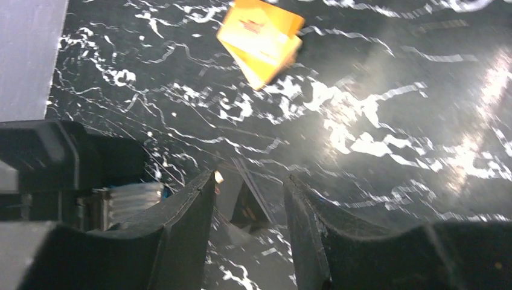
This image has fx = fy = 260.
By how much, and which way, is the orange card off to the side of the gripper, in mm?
13 millimeters right
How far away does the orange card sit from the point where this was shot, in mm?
approx. 275 millimeters
